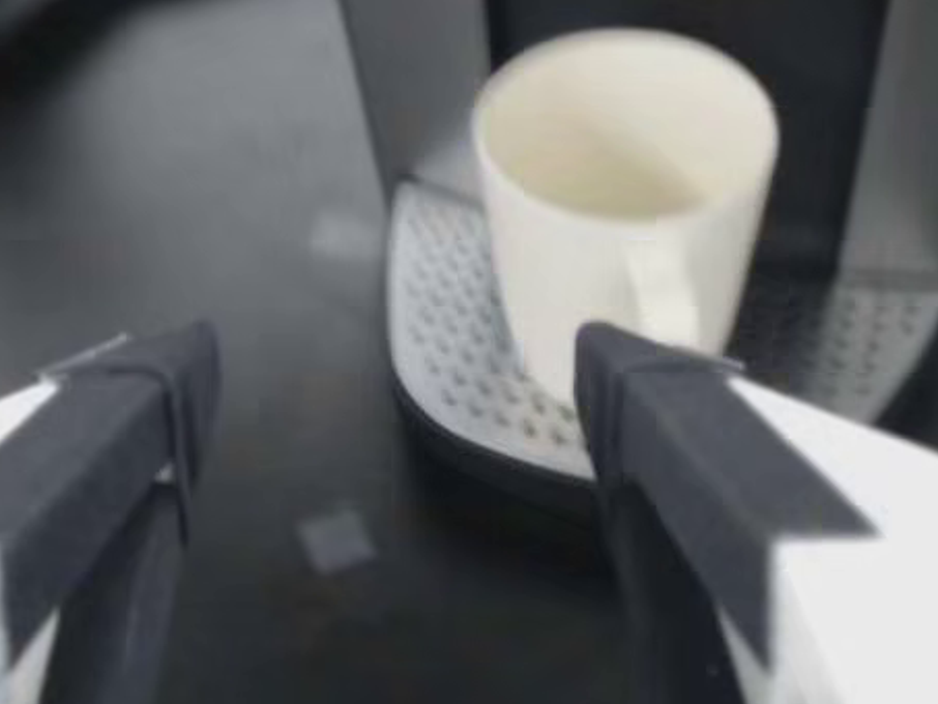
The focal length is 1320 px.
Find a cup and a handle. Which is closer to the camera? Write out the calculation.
Cup: pixel (624, 141), depth: about 39.3 cm
Handle: pixel (661, 276), depth: about 32.9 cm
Compare the depths: 32.9 < 39.3
Answer: handle
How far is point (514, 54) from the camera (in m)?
0.413
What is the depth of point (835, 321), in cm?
41.5
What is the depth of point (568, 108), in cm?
38.2
